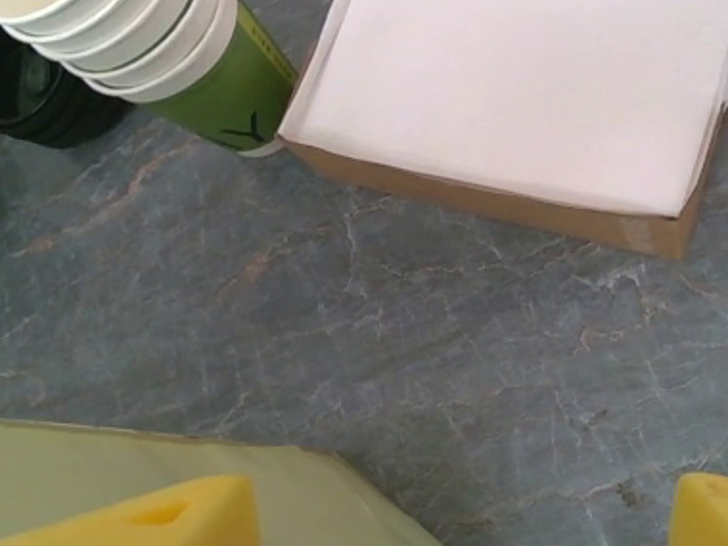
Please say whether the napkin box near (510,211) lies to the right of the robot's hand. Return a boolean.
True

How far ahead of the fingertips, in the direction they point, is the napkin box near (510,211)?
About 0.267m.

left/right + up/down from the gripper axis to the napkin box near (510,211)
Right 0.024m, down 0.083m.

